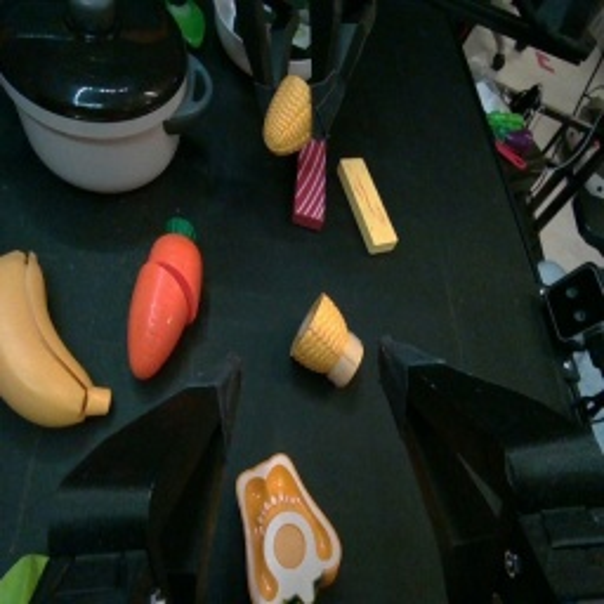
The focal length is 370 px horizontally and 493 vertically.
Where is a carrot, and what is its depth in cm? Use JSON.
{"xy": [166, 293], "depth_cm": 21.0}
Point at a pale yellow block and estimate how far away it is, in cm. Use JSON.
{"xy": [373, 222], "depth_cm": 30.5}
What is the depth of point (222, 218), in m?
0.279
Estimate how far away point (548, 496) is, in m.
0.071
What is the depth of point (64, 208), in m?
0.247
